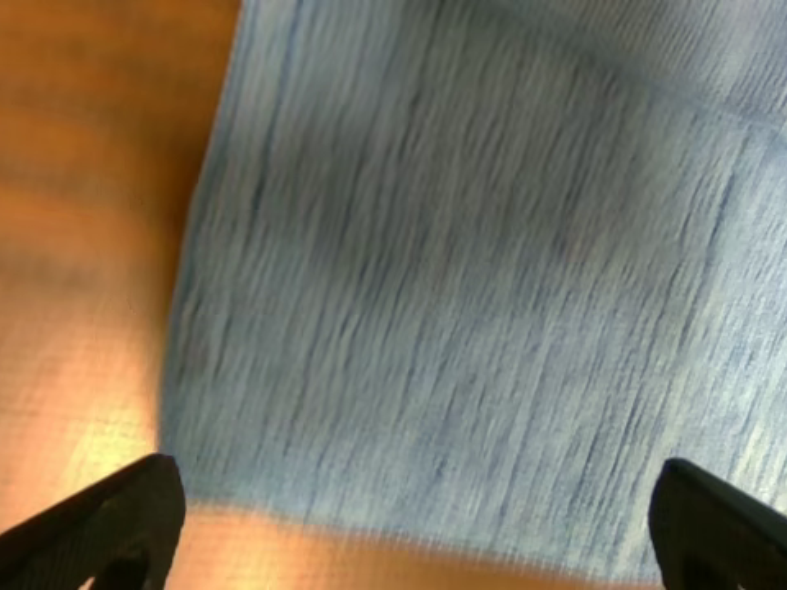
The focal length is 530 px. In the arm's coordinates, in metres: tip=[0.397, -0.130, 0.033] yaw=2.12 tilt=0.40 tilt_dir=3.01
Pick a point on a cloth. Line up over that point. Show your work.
Cloth: at (556, 271)
Going straight down, the gripper lands at: (366, 404)
Gap right in the image ~ 0.051 m
Gap up in the image ~ 0.033 m
Image right, in the arm's axes = (cos(yaw), sin(yaw)) = (cos(2.12), sin(2.12)) = (-0.522, 0.853)
Image up, in the arm's axes = (-sin(yaw), cos(yaw)) = (-0.853, -0.522)
Move = gap right * image right + gap up * image up = 0.051 * (-0.522, 0.853) + 0.033 * (-0.853, -0.522) = (-0.055, 0.026) m
Goal = tip + move = (0.397, -0.130) + (-0.055, 0.026) = (0.342, -0.104) m
Distance to move = sqrt((-0.055)**2 + 0.026**2) = 0.061 m
Lined up already (within 0.02 m)? 0.061 >= 0.02, so no
